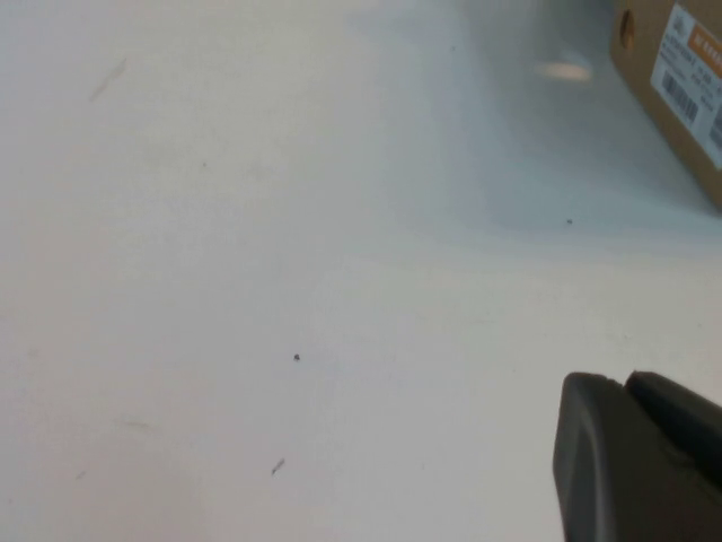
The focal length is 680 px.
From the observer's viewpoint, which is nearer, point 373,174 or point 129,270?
point 129,270

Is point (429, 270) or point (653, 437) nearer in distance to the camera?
point (653, 437)

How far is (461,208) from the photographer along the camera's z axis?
1.209ft

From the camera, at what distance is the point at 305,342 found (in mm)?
291

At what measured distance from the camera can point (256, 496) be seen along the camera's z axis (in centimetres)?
23.7

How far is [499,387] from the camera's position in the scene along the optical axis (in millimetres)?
278

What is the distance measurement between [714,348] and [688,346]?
0.45 inches

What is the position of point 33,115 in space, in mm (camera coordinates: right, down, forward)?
(-197, -104, 419)

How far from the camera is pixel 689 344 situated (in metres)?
0.30

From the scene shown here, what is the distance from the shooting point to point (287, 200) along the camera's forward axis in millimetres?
367

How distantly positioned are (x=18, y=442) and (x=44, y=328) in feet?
0.19

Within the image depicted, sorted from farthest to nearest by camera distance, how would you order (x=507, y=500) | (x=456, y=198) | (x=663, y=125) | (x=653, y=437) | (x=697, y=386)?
(x=663, y=125) → (x=456, y=198) → (x=697, y=386) → (x=507, y=500) → (x=653, y=437)

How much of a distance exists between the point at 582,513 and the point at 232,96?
1.306ft

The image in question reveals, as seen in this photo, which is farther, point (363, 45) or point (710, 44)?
point (363, 45)

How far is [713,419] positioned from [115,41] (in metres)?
0.51

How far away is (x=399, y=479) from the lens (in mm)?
245

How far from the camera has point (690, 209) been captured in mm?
376

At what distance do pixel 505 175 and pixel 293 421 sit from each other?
20.7cm

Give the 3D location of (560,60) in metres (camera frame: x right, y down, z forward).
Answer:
(0.150, -0.167, 0.510)

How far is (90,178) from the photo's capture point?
0.37 metres

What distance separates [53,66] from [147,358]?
28.6cm

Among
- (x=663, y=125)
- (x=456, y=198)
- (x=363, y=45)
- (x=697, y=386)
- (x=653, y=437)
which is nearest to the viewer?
(x=653, y=437)

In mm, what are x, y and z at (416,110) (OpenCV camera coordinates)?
(39, -115, 447)
